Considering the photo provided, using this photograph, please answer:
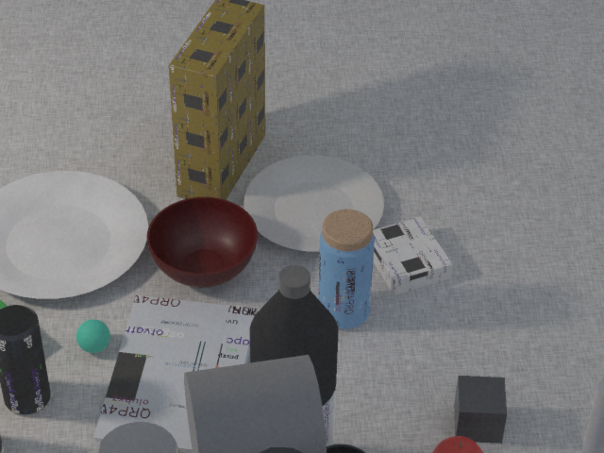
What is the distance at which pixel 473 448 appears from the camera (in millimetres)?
1590

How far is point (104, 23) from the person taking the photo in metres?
2.207

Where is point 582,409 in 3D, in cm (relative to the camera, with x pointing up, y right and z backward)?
(-20.9, 32.1, -169.7)

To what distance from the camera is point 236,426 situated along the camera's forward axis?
1.072m

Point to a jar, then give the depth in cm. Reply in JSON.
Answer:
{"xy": [346, 266], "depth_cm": 169.7}

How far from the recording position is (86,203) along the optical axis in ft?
6.299

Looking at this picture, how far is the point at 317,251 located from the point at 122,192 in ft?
0.890

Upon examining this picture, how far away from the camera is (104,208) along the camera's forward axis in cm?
191.2

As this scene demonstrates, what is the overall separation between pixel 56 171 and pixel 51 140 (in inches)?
3.59

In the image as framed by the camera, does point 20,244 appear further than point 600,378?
Yes

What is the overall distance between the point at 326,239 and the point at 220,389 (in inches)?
24.45

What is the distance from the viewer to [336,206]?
192.6 centimetres

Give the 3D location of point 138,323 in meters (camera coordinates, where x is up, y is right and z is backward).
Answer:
(-0.115, -0.195, -1.769)

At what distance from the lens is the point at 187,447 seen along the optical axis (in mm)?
1638

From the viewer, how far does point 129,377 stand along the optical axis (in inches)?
67.30

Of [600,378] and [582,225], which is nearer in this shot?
[600,378]

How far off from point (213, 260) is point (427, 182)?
0.315 m

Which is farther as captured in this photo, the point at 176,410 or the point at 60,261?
the point at 60,261

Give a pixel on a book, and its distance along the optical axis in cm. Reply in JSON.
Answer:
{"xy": [164, 358], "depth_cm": 173.0}
